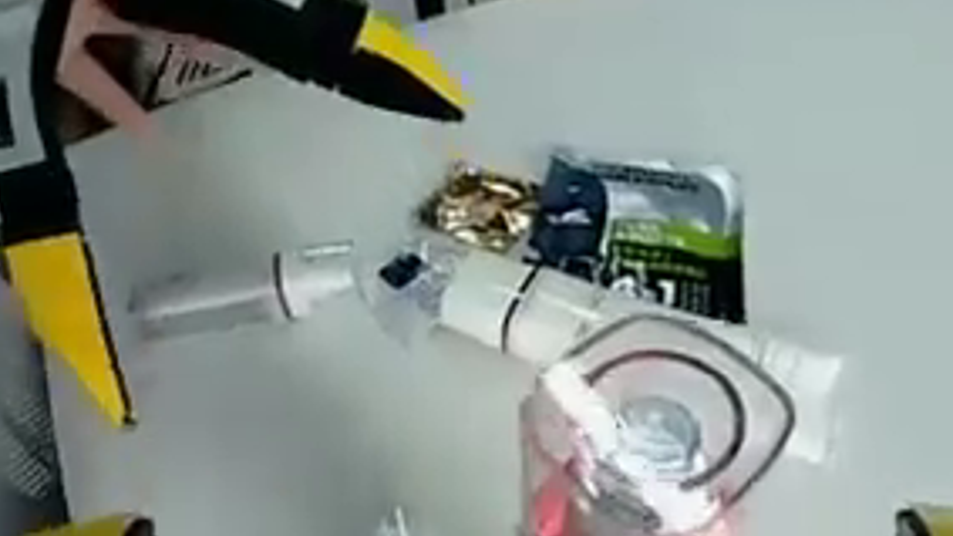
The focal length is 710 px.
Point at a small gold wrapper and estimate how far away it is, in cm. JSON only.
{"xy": [486, 210], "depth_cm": 40.3}
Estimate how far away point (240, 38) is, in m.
0.216
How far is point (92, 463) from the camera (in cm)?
26.8
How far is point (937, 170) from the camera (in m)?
0.430
